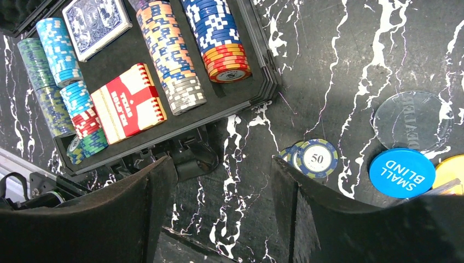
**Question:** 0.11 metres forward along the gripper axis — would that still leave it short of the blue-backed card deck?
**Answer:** Yes.

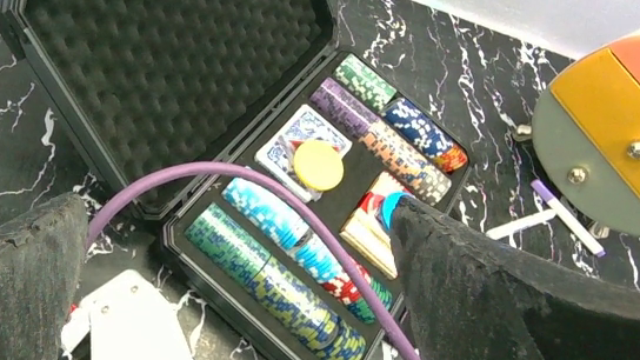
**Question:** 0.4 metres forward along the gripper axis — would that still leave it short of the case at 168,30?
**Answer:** No.

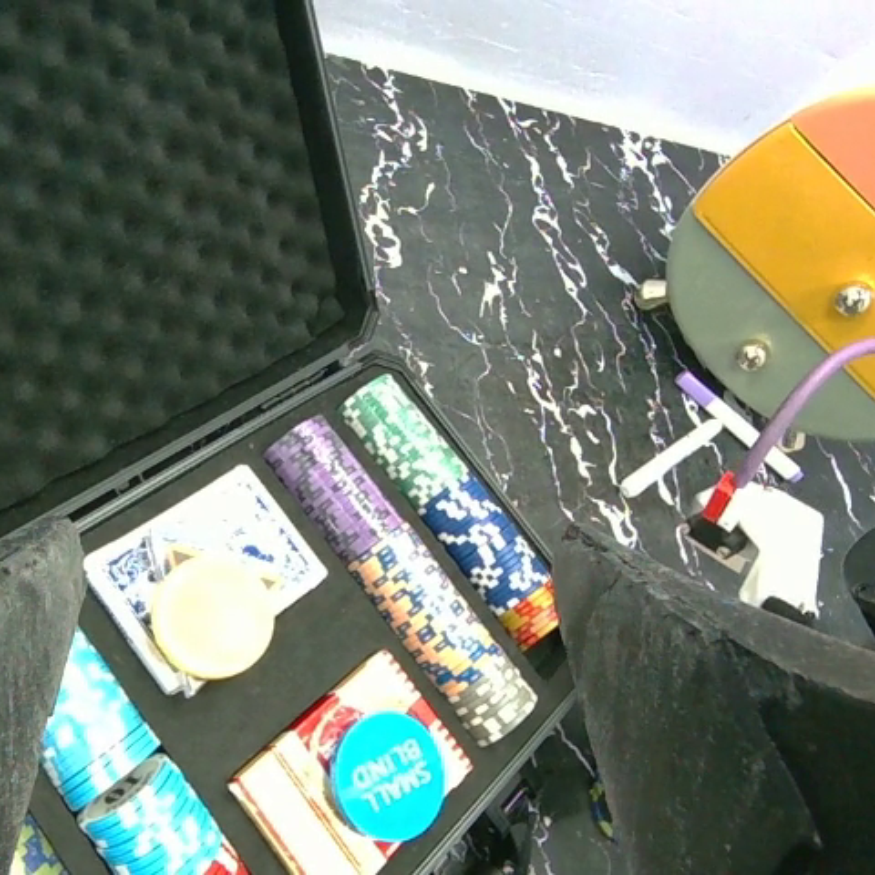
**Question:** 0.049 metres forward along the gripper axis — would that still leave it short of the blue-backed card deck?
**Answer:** Yes.

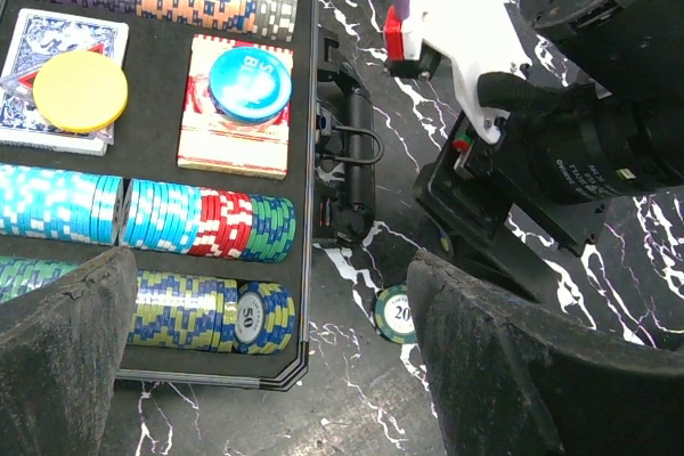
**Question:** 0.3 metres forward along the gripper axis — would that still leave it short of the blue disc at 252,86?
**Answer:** No.

